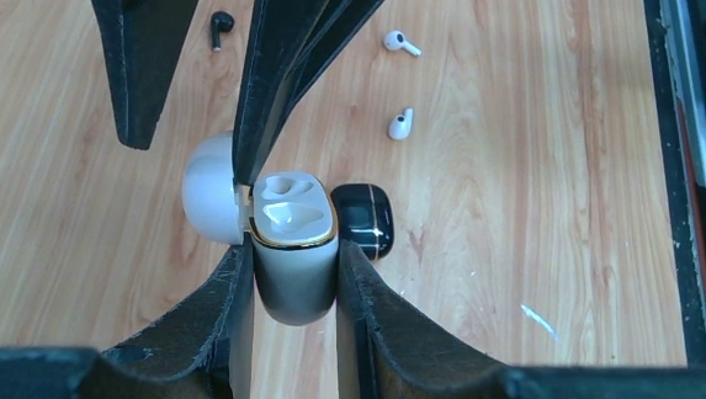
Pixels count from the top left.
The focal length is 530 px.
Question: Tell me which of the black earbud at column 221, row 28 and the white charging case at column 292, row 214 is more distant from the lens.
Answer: The more distant is the black earbud.

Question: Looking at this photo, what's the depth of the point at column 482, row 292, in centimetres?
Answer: Its depth is about 38.1 cm.

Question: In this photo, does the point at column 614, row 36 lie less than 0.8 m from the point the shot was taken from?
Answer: yes

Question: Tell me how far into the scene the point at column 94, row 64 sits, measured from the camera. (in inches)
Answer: About 14.7 in from the camera.

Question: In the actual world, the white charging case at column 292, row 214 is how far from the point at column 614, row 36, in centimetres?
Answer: Best guess: 47.1 cm.

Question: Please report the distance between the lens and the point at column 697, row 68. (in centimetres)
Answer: Somewhere near 50.5 cm.

